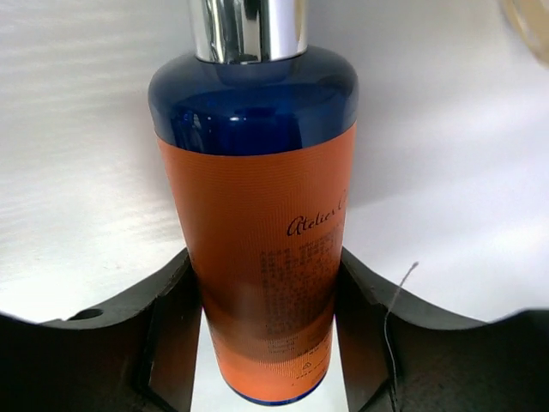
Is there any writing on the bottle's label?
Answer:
Yes, the label has dark writing on it.
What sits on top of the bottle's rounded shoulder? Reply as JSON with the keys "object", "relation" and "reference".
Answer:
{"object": "shiny silver cap or collar", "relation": "on top of", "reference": "bottle"}
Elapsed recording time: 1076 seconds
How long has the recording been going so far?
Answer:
The recording has been going for 1076 seconds.
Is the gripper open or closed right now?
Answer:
Closed around the bottle
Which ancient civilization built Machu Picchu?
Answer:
The Inca
camera to the orange bottle seen at (x=257, y=223) distance pls
(Unit: cm) Just the number.
Answer:
9
